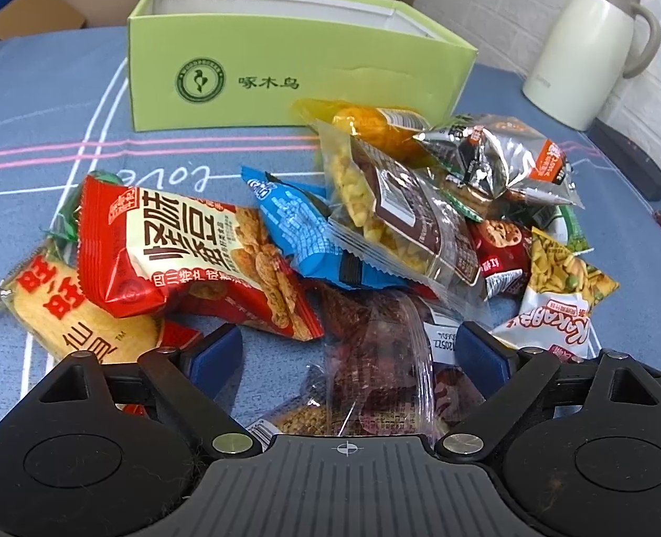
- So how far away from us is the silver pack at column 496, row 160 in this picture?
a: 70 mm b: 404 mm c: 225 mm d: 126 mm
- c
- distance camera pixel column 388, row 36
a: 257 mm b: 468 mm c: 77 mm d: 141 mm
- a
- Would the white thermos jug at column 591, row 50 be farther from the viewpoint than the red pack at column 186, row 250?
a: No b: Yes
- b
- The open green box at column 291, row 76 and the blue pack at column 302, row 234: which is further from the camera?
a: the blue pack b: the open green box
- b
